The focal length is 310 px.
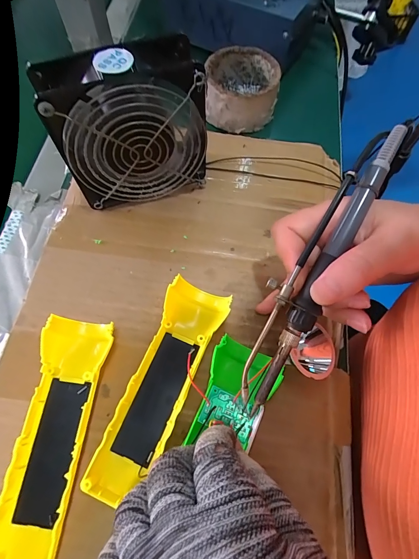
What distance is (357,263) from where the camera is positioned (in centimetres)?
18.1

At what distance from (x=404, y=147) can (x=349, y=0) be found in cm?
74.4

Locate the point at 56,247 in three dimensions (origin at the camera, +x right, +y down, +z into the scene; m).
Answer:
(-0.146, -0.030, 0.293)

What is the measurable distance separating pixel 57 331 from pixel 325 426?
22.0 cm

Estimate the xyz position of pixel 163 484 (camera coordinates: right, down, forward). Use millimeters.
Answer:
(-21, 95, 142)

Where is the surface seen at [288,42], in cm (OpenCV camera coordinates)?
(9.6, -28.7, 37.2)

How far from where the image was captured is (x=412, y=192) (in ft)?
4.882

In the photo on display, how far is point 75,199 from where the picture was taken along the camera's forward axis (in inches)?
12.40

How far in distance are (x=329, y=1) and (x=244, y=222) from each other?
1.039 ft

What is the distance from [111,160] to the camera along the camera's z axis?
258 mm

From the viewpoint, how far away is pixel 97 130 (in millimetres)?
229

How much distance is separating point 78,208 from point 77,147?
0.279 ft

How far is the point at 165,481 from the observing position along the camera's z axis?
143 millimetres

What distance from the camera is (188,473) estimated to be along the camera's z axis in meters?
0.151

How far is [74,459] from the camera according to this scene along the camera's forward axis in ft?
0.684

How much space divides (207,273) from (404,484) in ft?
0.652

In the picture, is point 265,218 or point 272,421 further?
point 265,218

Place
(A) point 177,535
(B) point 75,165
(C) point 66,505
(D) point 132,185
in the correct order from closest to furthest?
(A) point 177,535, (C) point 66,505, (B) point 75,165, (D) point 132,185

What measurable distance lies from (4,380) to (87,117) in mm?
212

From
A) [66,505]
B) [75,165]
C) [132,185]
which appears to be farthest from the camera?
[132,185]

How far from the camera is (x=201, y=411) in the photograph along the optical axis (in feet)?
0.718

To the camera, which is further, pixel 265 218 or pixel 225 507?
pixel 265 218
